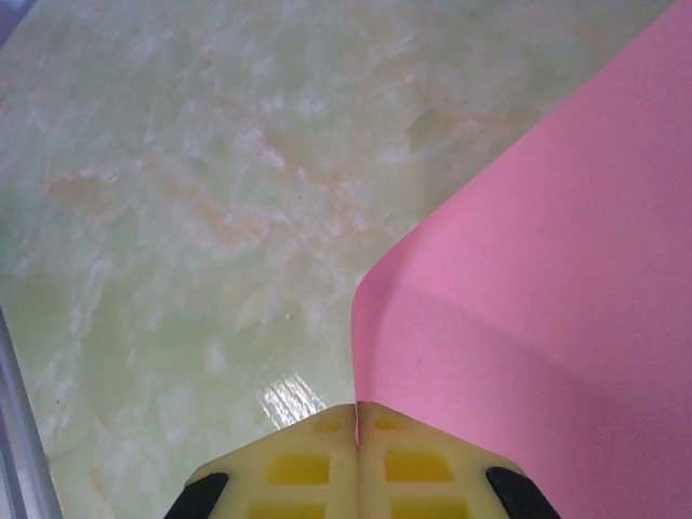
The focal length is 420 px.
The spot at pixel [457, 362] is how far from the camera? 13.4 cm
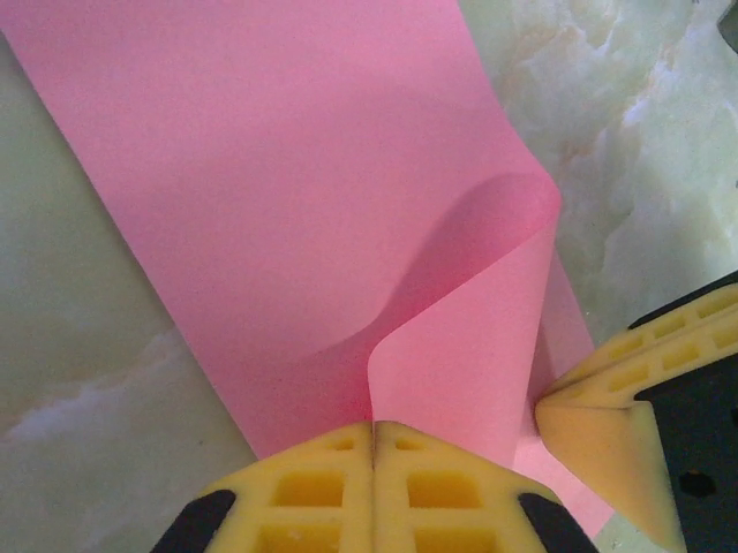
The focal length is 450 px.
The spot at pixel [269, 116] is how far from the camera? 9.5 cm
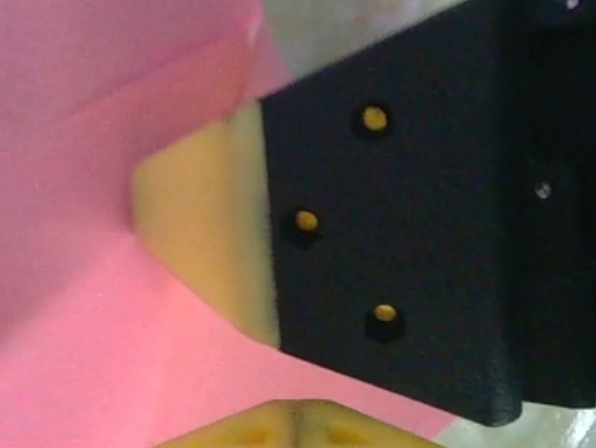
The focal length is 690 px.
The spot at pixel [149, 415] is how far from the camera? 13.5 cm
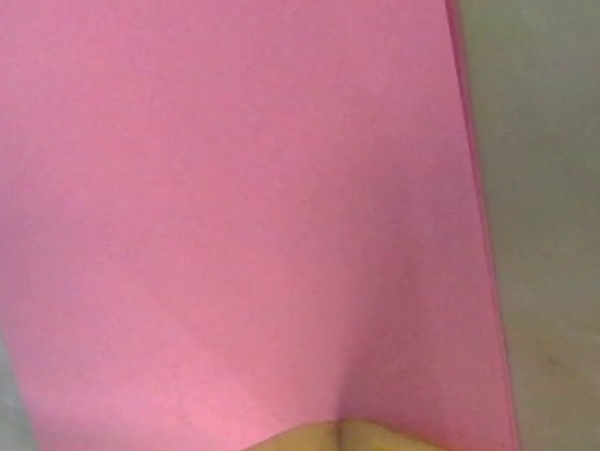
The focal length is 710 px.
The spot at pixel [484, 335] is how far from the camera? 7.9 cm
